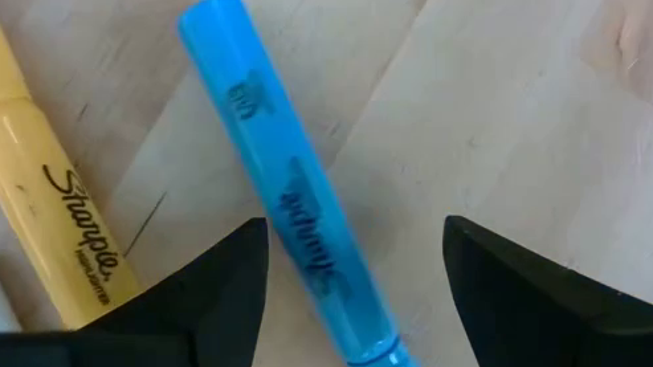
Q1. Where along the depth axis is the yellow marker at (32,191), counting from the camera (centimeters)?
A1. The depth is 9.6 centimeters.

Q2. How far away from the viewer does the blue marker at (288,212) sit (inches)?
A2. 4.1 inches, roughly.

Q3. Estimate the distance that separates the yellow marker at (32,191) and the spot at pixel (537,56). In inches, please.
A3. I get 5.3 inches.

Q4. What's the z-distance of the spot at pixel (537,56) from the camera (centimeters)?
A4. I'd estimate 12.1 centimeters.

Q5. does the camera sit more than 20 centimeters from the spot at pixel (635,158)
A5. No

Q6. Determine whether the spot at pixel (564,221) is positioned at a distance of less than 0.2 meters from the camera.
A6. Yes

